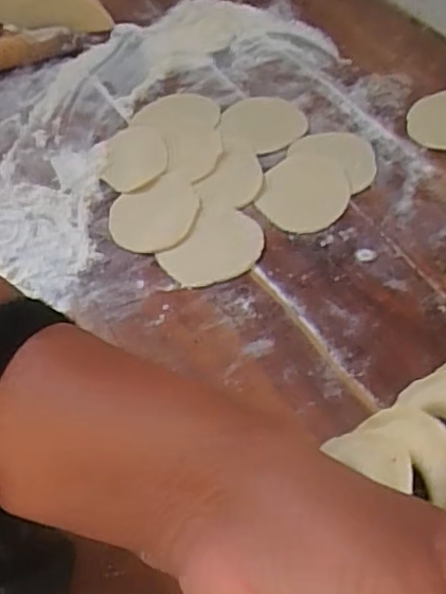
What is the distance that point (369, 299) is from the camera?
0.436m

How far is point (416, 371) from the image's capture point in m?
0.400

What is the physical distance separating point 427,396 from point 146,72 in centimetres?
41.9

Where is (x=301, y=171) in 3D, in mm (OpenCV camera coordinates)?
(62, -99, 516)

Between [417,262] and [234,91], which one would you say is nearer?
[417,262]

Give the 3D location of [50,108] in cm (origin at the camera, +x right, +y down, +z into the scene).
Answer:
(-15.6, -16.9, 59.8)

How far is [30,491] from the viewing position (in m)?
0.214

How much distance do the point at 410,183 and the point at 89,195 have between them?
0.253 metres

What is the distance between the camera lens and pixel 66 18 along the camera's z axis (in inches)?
27.33

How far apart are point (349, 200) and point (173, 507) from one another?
0.349m

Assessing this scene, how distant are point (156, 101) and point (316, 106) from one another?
0.143m

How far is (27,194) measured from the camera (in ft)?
1.718

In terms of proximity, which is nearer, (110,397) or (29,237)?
(110,397)

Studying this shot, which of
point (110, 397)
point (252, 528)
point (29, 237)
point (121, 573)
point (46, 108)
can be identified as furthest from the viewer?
point (46, 108)

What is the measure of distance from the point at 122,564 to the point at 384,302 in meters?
0.237

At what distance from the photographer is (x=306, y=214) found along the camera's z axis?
1.587 feet

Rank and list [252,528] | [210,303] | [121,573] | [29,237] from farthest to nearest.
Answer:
[29,237] > [210,303] > [121,573] > [252,528]

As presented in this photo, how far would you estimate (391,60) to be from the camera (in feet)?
1.974

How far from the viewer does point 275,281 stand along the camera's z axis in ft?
1.496

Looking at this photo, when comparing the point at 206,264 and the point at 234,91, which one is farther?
the point at 234,91

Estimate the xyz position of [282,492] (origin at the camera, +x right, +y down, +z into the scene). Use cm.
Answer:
(1.6, 5.4, 17.4)

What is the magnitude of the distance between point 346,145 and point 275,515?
41.5 cm

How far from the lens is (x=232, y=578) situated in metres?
0.179
